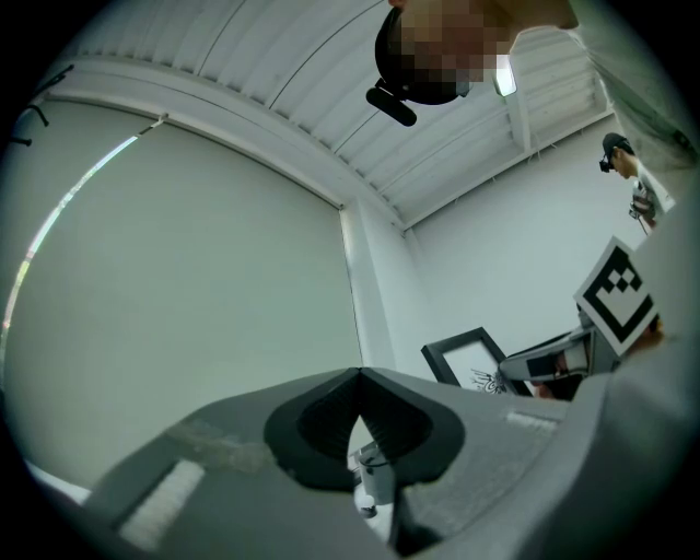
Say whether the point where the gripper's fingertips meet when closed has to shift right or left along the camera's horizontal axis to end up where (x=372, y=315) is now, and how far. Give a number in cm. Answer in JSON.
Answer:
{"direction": "right", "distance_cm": 11.3}

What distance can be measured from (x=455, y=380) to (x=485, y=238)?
1.886m

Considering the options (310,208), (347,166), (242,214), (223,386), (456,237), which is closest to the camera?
(223,386)

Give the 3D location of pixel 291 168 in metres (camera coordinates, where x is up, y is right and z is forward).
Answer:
(0.902, -0.484, 1.110)

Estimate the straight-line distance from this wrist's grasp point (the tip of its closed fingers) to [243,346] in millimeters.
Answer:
612

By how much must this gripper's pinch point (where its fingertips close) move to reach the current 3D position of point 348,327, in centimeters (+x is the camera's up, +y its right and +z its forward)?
(-21.5, -3.4, 85.0)

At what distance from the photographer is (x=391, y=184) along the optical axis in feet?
5.307

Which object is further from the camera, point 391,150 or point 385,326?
point 391,150

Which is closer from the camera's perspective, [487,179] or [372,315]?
[372,315]

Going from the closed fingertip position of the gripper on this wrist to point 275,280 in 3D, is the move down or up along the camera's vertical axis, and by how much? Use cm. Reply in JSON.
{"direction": "up", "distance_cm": 6.3}

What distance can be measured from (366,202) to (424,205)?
782 millimetres

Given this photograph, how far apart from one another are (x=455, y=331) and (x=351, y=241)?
1335 millimetres

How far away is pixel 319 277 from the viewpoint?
3.160ft

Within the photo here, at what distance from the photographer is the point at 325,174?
1.260 metres

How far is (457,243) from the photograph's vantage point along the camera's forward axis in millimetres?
1621

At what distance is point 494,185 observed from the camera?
1.375 meters

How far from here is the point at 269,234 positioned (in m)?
0.814

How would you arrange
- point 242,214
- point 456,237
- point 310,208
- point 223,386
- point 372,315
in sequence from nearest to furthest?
point 223,386 < point 242,214 < point 372,315 < point 310,208 < point 456,237

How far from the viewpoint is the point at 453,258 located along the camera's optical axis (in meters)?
1.627

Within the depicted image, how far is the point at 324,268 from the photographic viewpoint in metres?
1.020

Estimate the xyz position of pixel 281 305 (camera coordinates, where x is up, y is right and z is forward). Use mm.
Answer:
(-105, -324, 714)

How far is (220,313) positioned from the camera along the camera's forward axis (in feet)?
1.666

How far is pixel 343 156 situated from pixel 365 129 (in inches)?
12.41

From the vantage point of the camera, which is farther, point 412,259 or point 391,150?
point 412,259

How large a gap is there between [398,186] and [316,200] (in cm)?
97.3

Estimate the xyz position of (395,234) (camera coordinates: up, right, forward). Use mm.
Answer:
(546, 483, 1796)

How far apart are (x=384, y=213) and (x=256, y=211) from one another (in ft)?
4.500
